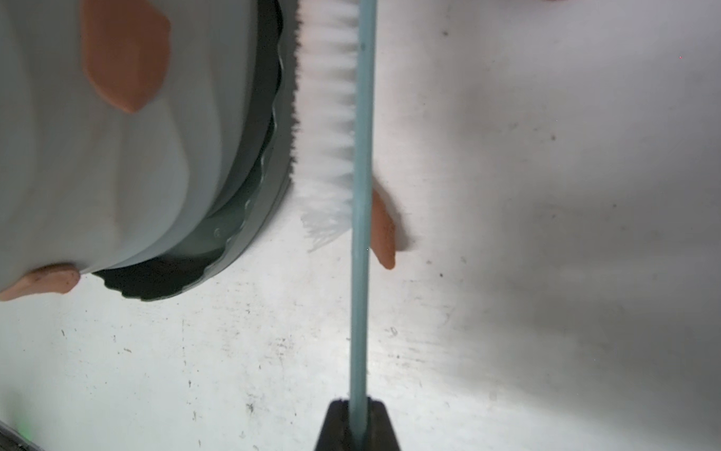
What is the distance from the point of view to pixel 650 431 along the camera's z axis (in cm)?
11.2

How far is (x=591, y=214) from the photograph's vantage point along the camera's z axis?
11.4 cm

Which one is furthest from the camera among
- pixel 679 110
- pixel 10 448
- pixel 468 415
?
pixel 10 448

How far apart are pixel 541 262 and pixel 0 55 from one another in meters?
0.155

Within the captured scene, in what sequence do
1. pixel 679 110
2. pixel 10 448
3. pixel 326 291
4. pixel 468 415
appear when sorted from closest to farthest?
1. pixel 679 110
2. pixel 468 415
3. pixel 326 291
4. pixel 10 448

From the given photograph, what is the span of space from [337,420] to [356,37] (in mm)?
88

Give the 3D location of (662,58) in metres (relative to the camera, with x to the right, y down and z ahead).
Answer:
(0.085, -0.044, 0.103)

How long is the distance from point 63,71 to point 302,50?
0.195 feet

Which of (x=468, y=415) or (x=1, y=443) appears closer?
(x=468, y=415)

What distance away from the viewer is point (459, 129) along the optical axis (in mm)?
129

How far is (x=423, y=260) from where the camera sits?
0.140 meters

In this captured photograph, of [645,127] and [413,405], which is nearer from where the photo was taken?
[645,127]

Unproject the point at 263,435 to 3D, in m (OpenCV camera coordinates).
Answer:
(-0.052, 0.104, 0.189)

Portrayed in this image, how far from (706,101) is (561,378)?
0.086m

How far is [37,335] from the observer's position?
314mm

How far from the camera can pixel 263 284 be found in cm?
17.9

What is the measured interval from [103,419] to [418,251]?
0.289m

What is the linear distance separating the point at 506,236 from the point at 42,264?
0.513 ft

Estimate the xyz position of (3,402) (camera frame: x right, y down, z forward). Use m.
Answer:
(-0.385, 0.178, 0.370)

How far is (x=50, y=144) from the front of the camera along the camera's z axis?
8.9 centimetres

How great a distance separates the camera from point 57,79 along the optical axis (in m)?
0.084

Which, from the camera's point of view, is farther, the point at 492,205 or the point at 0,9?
the point at 492,205

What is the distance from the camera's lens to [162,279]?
18.8 centimetres
